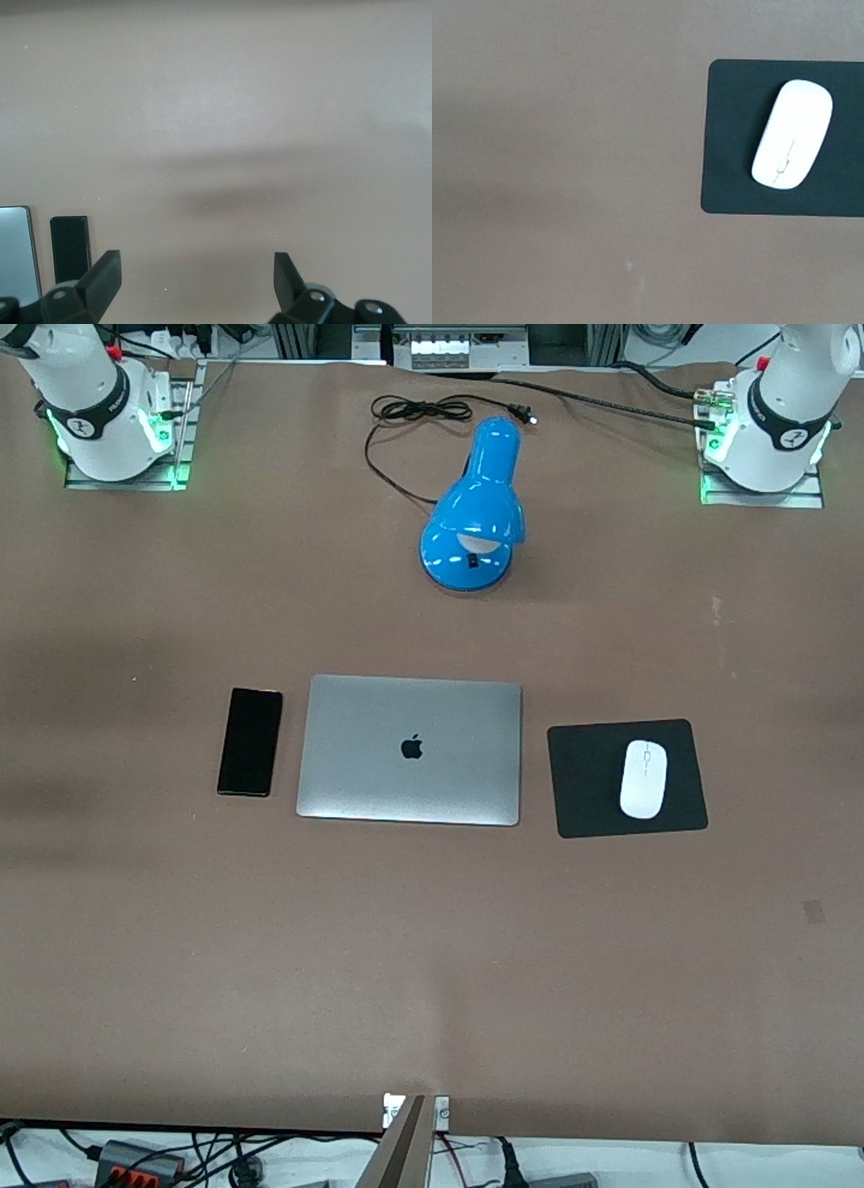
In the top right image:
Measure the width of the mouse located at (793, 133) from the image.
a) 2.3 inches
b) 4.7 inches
a
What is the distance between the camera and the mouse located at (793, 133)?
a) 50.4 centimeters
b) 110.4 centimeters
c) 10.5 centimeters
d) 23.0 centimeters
a
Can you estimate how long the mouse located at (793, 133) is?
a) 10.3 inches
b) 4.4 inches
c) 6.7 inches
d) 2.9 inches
b
